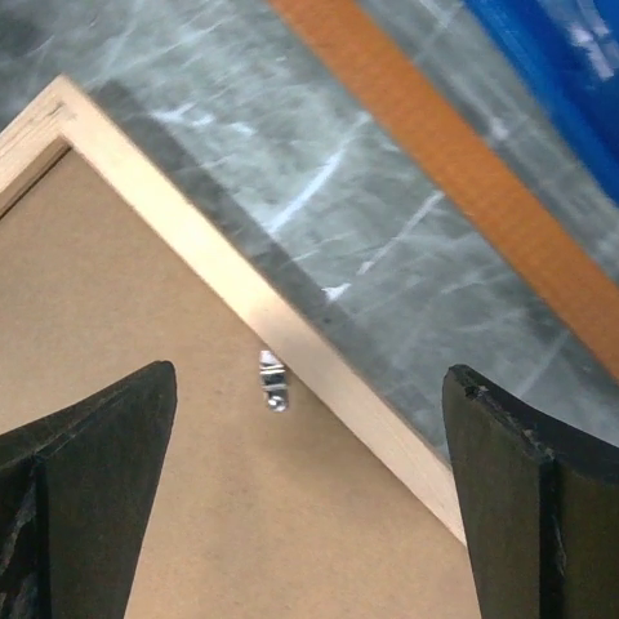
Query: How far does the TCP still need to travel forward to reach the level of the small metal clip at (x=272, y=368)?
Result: 2.8 centimeters along the approach axis.
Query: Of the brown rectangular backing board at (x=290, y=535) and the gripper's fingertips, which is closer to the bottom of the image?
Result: The brown rectangular backing board at (x=290, y=535) is closer to the bottom edge than the gripper's fingertips.
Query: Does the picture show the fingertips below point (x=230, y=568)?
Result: No.
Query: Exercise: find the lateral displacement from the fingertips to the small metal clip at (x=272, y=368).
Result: For the small metal clip at (x=272, y=368): 1.4 centimeters to the left.
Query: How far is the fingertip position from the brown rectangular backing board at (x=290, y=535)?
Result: The fingertips are 8.2 centimeters from the brown rectangular backing board at (x=290, y=535).
